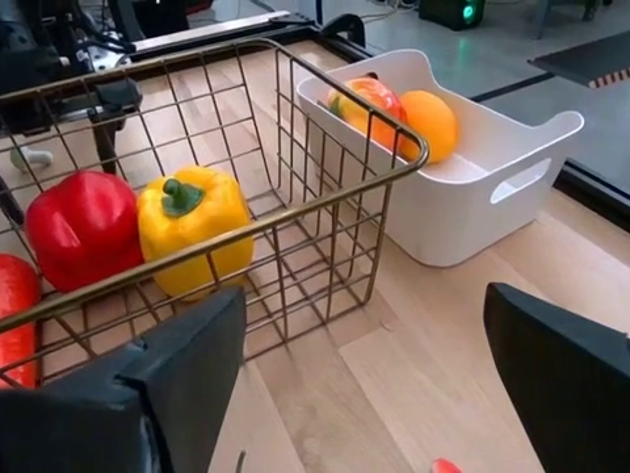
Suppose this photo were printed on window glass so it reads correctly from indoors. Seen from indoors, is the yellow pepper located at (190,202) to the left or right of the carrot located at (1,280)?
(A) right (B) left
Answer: (A)
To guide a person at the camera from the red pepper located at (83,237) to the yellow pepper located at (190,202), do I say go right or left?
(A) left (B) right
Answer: (B)
